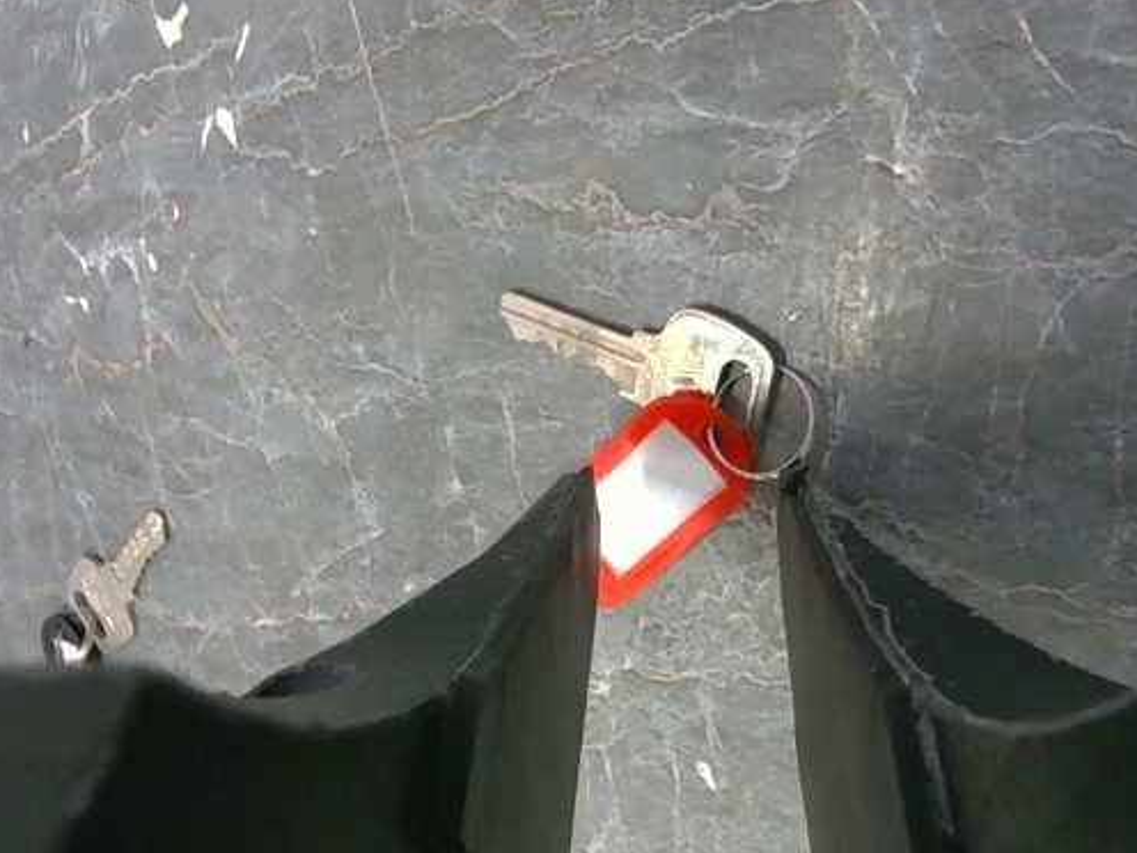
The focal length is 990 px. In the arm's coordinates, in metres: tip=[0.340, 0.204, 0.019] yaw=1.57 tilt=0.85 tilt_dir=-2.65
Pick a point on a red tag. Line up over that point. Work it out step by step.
Red tag: pixel (661, 489)
Spot straight below the gripper: (704, 485)
Error right in the image ≈ -0.007 m
Error up in the image ≈ -0.001 m
Image right, in the arm's axes = (cos(yaw), sin(yaw)) = (cos(1.57), sin(1.57)) = (0.001, 1.000)
Image up, in the arm's axes = (-sin(yaw), cos(yaw)) = (-1.000, 0.001)
Move = error right × image right + error up × image up = -0.007 × (0.001, 1.000) + (-0.001) × (-1.000, 0.001) = (0.001, -0.007) m
New position = tip + move = (0.340, 0.204) + (0.001, -0.007) = (0.341, 0.197) m
Distance to move = √(0.001² + (-0.007)²) = 0.007 m
Already lined up (within 0.02 m)? 0.007 < 0.02, so yes
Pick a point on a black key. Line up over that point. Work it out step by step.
Black key: pixel (99, 597)
Spot straight below the gripper: (704, 485)
Error right in the image ≈ -0.181 m
Error up in the image ≈ -0.055 m
Image right, in the arm's axes = (cos(yaw), sin(yaw)) = (cos(1.57), sin(1.57)) = (0.001, 1.000)
Image up, in the arm's axes = (-sin(yaw), cos(yaw)) = (-1.000, 0.001)
Move = error right × image right + error up × image up = -0.181 × (0.001, 1.000) + (-0.055) × (-1.000, 0.001) = (0.055, -0.181) m
New position = tip + move = (0.340, 0.204) + (0.055, -0.181) = (0.395, 0.023) m
Distance to move = √(0.055² + (-0.181)²) = 0.189 m
Already lined up (within 0.02 m)? 0.189 ≥ 0.02, so no
